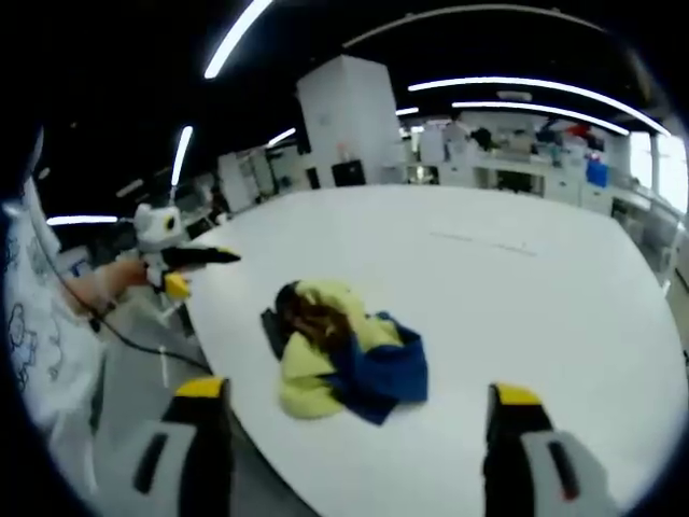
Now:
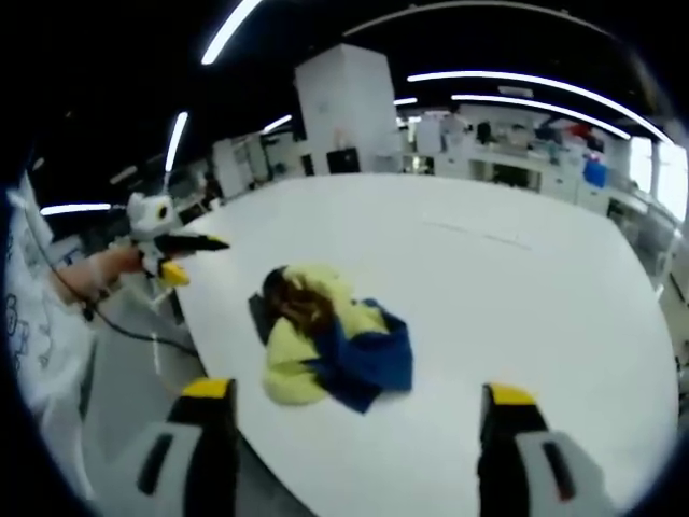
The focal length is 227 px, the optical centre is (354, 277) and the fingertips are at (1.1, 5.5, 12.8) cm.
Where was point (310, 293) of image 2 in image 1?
[324, 308]
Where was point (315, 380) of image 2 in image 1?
[331, 394]
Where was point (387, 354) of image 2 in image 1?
[402, 367]
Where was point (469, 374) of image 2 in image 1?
[482, 382]
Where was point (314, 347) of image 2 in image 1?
[330, 361]
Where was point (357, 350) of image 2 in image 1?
[373, 363]
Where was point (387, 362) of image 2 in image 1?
[402, 374]
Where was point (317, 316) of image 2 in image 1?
[331, 330]
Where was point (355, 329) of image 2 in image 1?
[371, 342]
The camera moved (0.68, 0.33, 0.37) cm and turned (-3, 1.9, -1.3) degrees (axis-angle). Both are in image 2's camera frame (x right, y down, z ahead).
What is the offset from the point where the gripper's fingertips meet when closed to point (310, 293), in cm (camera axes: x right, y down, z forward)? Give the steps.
In image 1: (324, 308)
Lens distortion: small
With the camera's turn undone = (324, 308) rotated by (3, -1.9, 1.3) degrees = (316, 295)
Disparity in x = 316 - 310 = 6 px, too small to triangulate
Estimated depth ≈ 28.9 cm
Right of the camera = (x - centre x) × depth / focal length = (310 - 354) × 28.9 / 227 = -5.6 cm
Down from the camera = (y - centre y) × depth / focal length = (293 - 277) × 28.9 / 227 = 2.0 cm
Offset = (right, down, depth) - fingertips = (-5.6, 2.0, 28.9) - (1.1, 5.5, 12.8) = (-6.7, -3.5, 16.1) cm
Between the fingers? no
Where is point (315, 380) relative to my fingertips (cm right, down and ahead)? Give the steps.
In image 1: (331, 394)
Lens distortion: small
With the camera's turn undone = (331, 394) rotated by (3, -1.9, 1.3) degrees = (322, 379)
Disparity in x = 322 - 315 = 7 px, too small to triangulate
Estimated depth ≈ 23.2 cm
Right of the camera ≈ -4.3 cm
Down from the camera ≈ 11.5 cm
Offset = (right, down, depth) - fingertips = (-4.3, 11.5, 23.2) - (1.1, 5.5, 12.8) = (-5.4, 6.0, 10.4) cm
Between the fingers? no
